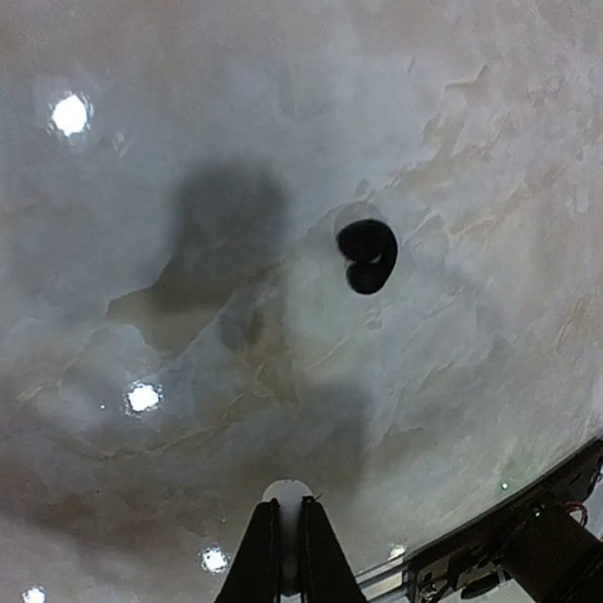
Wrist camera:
Q1. distance gripper fingertips→the black earbud at (x=366, y=241)?
A1. Approximately 9.5 cm

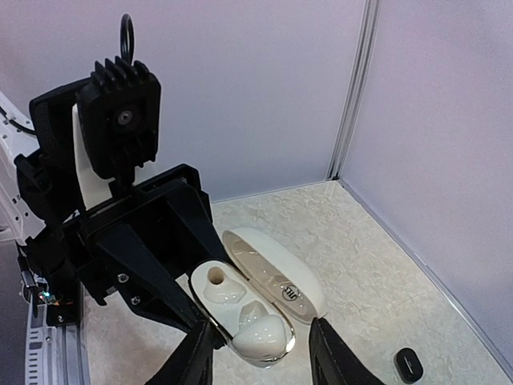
Q2. distance gripper fingertips→the white charging case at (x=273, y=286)?
A2. Approximately 2.0 cm

